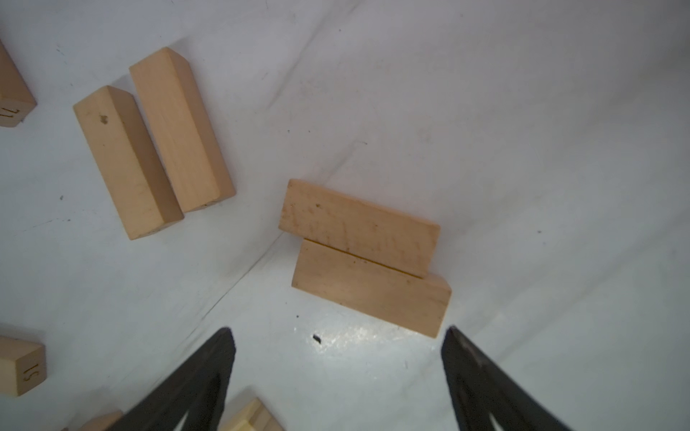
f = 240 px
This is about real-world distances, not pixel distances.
The distance separating the spot at pixel <188, 185> and the spot at pixel <81, 282> is roughly 0.113 m.
From the viewpoint of this photo, the spot at pixel <199, 288> is 0.146 m away.
Of the spot at pixel <369, 210> and the spot at pixel <328, 378>, the one farther from the camera is the spot at pixel <328, 378>.
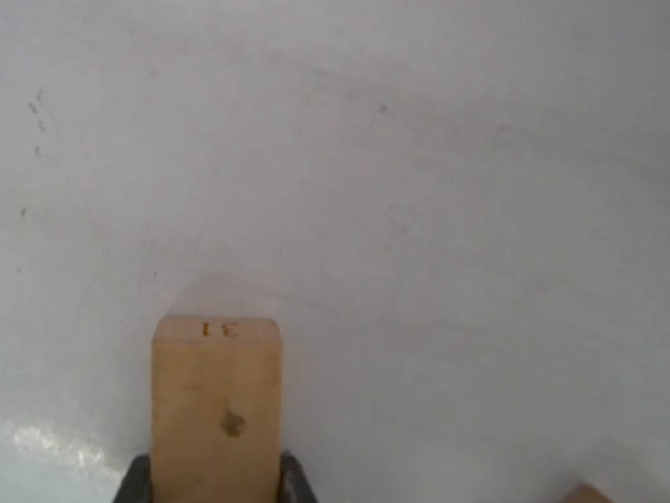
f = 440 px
The distance separating the spot at pixel <48, 6> and the spot at pixel <610, 423> is roughly 0.143 m.
From the viewpoint of this photo, the spot at pixel <48, 6> is 0.072 m away.
Of the spot at pixel <353, 78> and the spot at pixel <610, 423>, the one farther from the camera is the spot at pixel <610, 423>.
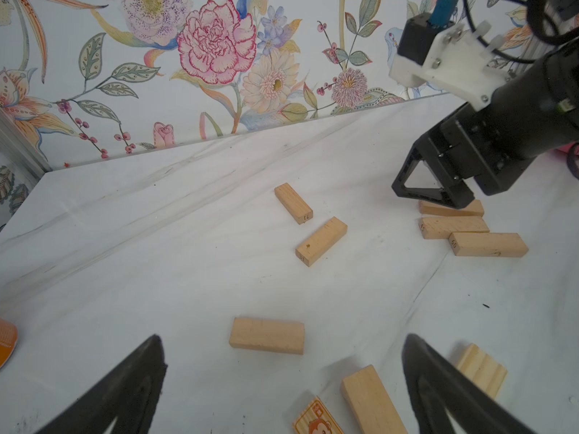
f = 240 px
The distance separating the spot at pixel <417, 42> and the spot at pixel <140, 38> is roughly 0.482 m.
From the viewpoint of this photo, the spot at pixel <325, 218> is 0.364 m away.
Of the spot at pixel <567, 120> and the spot at pixel <417, 42>, the one farther from the camera is the spot at pixel <417, 42>.
